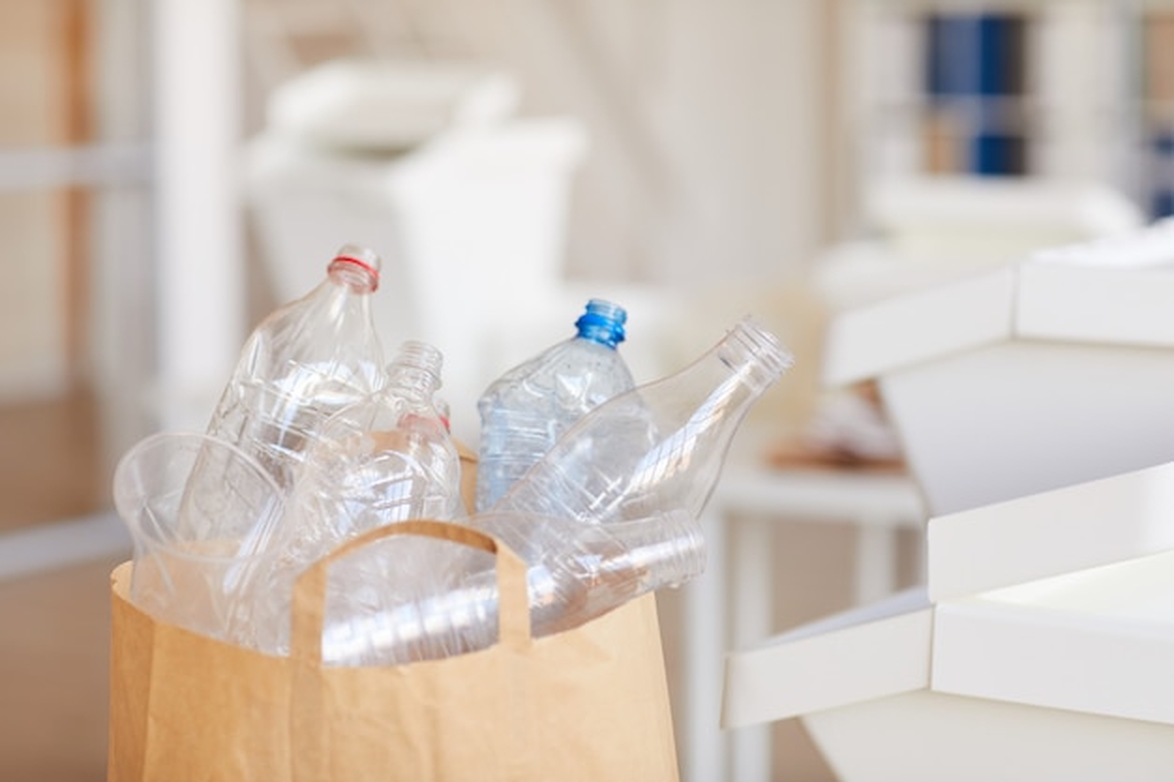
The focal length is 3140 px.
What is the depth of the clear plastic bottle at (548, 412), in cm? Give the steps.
Edges: (623, 309), (479, 511)
Physical size ~ 13.4 cm
Apparent size = sqrt((623 - 479)**2 + (511 - 309)**2) = 248 px
Depth = focal length * physical size / apparent size = 3140 * 13.4 / 248 = 169.7 cm
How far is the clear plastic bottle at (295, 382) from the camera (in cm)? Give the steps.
Edges: (377, 255), (218, 438)
Physical size ~ 13.0 cm
Apparent size = sqrt((377 - 218)**2 + (438 - 255)**2) = 242 px
Depth = focal length * physical size / apparent size = 3140 * 13.0 / 242 = 168.7 cm
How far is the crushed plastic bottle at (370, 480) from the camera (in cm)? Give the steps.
Edges: (432, 347), (259, 649)
Physical size ~ 17.5 cm
Apparent size = sqrt((432 - 259)**2 + (649 - 347)**2) = 348 px
Depth = focal length * physical size / apparent size = 3140 * 17.5 / 348 = 157.9 cm
